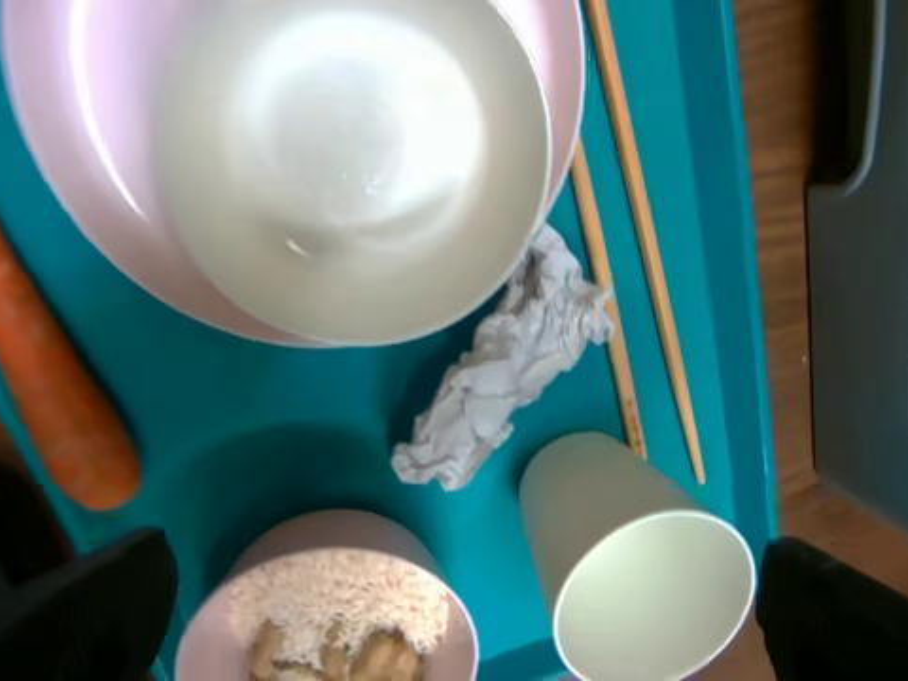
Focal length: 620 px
Give me the signed offset of the small cup from the camera along each of the axes x right, y down, z forward, in mm. (74, 93, 255)
Using the camera's axis convention (x right, y down, z forward), give the vector in mm that goes from the gripper's fingertips to the crumpled tissue. (11, -24, 128)
With x right, y down, z forward as the camera axes, give the position of the carrot relative to the gripper's fingertips in mm. (-152, -24, 119)
